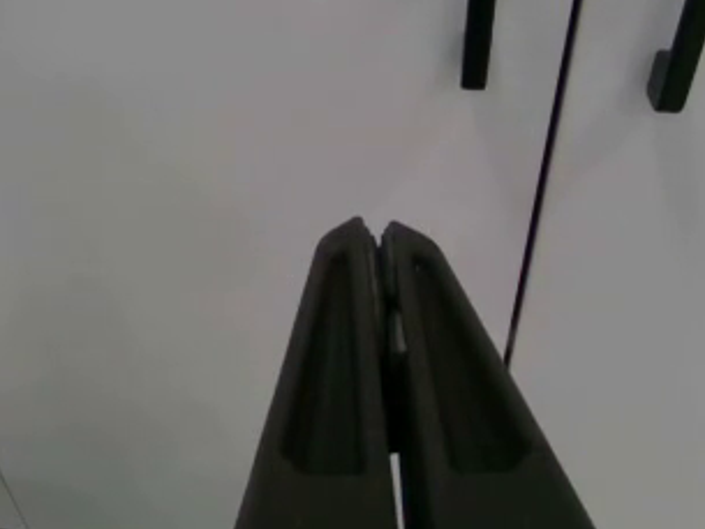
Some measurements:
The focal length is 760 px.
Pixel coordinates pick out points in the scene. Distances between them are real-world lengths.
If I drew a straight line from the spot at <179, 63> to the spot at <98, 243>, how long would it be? ~13 cm.
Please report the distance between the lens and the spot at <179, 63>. ~33 cm.
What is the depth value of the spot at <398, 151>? ~34 cm.
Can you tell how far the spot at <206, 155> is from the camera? ~36 cm.
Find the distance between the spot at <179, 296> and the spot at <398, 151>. ~16 cm.
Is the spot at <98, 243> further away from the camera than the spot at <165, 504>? No.
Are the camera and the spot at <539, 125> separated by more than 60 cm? No.
